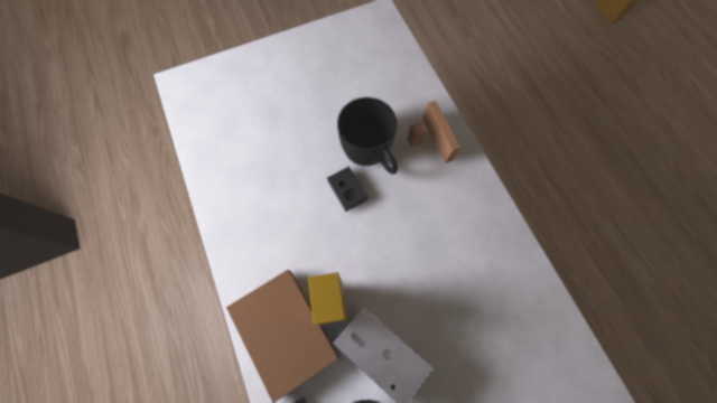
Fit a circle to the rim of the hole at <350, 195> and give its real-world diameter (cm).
About 2.2cm
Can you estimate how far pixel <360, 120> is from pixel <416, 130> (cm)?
About 10.8cm
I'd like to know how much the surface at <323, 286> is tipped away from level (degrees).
About 0°
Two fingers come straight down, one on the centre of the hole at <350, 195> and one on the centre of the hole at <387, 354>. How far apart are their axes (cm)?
About 25.0cm
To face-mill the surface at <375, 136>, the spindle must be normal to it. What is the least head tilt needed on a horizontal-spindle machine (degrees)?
About 89°
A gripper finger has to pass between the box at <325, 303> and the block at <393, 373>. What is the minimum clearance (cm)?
About 0.5cm
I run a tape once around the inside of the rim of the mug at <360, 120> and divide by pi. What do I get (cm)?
About 9.3cm
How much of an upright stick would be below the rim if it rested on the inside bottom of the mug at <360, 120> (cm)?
About 7.3cm
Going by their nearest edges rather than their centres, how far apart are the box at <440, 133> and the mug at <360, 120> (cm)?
About 7.1cm
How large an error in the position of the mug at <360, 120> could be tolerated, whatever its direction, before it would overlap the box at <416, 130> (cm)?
About 2.7cm
